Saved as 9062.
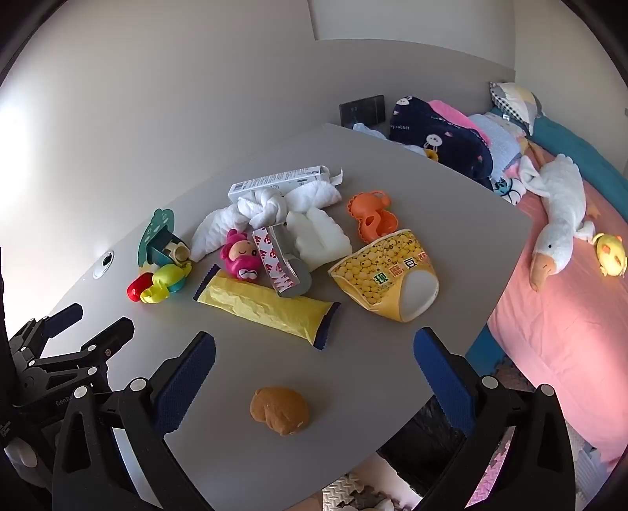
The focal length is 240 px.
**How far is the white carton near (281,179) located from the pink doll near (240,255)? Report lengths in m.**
About 0.135 metres.

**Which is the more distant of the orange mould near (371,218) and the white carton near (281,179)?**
The white carton is more distant.

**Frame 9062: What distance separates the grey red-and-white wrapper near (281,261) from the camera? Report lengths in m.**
0.220 metres, roughly.

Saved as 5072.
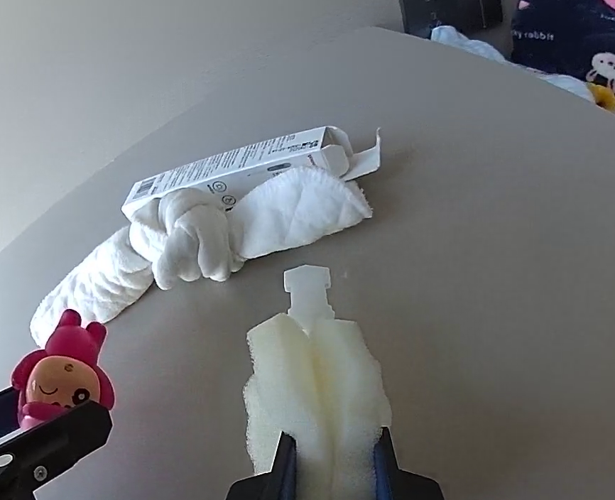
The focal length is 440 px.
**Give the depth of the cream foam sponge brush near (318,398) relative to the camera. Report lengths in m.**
Roughly 0.118 metres.

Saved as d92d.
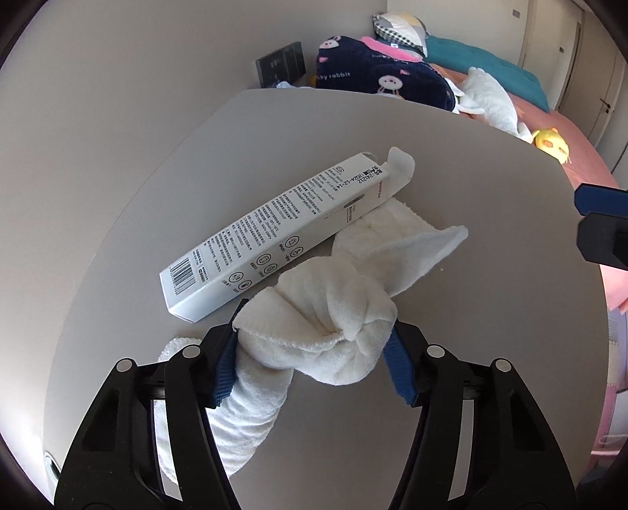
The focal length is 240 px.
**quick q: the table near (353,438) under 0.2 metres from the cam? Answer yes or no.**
yes

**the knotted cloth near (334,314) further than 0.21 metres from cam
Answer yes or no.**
no

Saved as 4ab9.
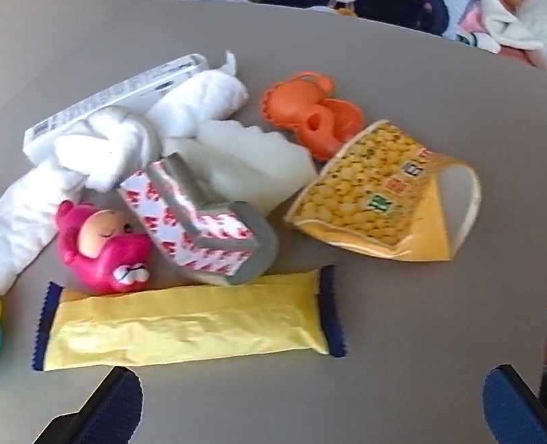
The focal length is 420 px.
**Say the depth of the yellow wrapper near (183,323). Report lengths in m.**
Depth: 0.171 metres.

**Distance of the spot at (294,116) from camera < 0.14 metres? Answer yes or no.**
no

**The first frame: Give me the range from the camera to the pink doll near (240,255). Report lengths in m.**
It's 0.235 metres away.

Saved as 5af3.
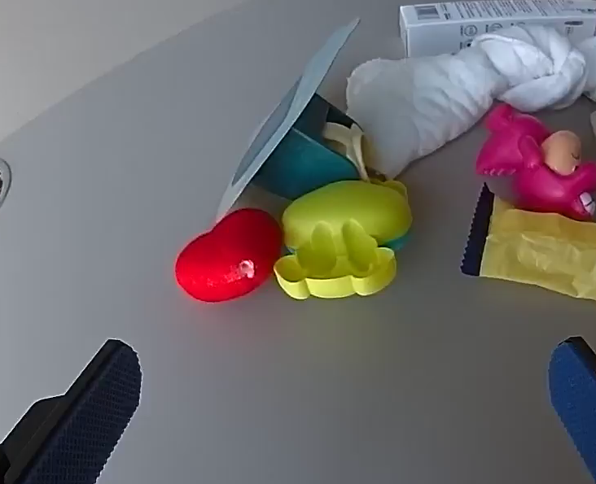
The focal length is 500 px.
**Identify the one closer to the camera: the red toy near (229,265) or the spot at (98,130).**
That's the red toy near (229,265).

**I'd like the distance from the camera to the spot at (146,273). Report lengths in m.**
Roughly 0.223 metres from the viewpoint.

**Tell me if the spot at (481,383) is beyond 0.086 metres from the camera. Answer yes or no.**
yes

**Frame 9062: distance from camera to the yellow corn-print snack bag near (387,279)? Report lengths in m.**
Its depth is about 0.218 metres.

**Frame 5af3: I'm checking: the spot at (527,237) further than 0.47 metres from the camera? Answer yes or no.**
no

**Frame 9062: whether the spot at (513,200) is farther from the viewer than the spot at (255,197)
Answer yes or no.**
yes

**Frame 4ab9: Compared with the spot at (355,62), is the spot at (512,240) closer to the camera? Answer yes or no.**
yes

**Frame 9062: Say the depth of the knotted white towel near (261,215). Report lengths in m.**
Its depth is about 0.267 metres.

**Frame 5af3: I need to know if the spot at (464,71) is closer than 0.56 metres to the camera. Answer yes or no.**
yes

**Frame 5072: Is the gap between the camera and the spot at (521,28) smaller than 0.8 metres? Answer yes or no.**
yes

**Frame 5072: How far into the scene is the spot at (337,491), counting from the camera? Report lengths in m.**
That's 0.097 metres.

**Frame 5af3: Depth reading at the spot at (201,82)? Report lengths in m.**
Maybe 0.301 metres.

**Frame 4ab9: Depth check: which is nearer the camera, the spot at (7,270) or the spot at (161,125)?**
Pretty sure it's the spot at (7,270).

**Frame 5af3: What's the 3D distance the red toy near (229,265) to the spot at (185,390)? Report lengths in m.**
roughly 0.053 metres

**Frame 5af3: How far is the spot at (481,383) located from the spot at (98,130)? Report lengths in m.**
It's about 0.251 metres.

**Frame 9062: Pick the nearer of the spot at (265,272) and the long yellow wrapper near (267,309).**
The long yellow wrapper near (267,309) is closer.

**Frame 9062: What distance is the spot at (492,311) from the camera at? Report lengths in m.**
I'd say 0.191 metres.

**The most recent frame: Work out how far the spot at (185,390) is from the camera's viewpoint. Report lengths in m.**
Somewhere near 0.190 metres.

